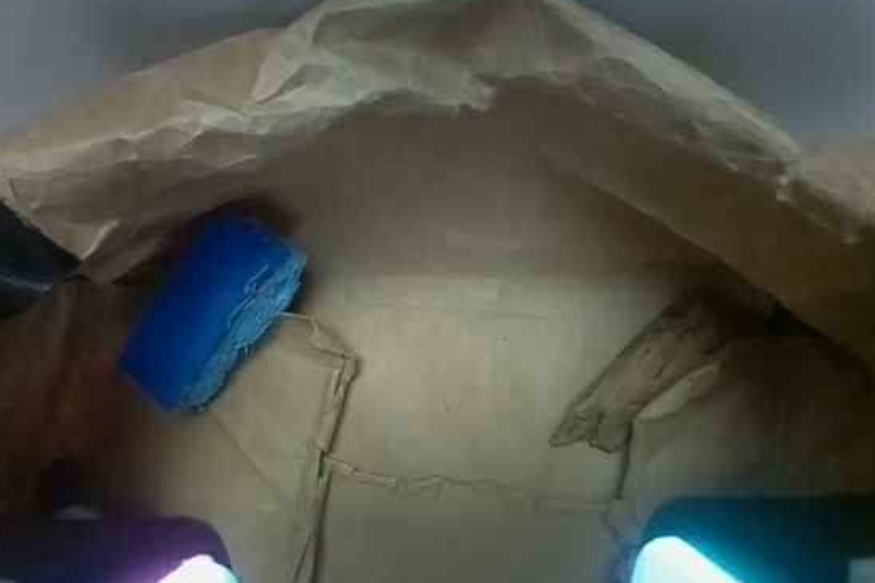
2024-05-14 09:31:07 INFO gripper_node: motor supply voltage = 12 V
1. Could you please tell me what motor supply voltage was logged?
It was 12 V.
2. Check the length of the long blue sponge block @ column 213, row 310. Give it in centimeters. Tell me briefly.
7 cm end to end.
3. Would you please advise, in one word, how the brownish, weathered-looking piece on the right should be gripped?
Gently
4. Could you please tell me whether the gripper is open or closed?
The gripper is open.
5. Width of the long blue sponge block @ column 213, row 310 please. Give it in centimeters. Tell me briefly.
I'd say 4 cm.
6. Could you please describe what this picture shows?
The picture looks into an open brown paper bag holding a blue block with a rough face and a weathered, brownish piece that looks like wood, with the gripper's fingertips at the bottom edge.
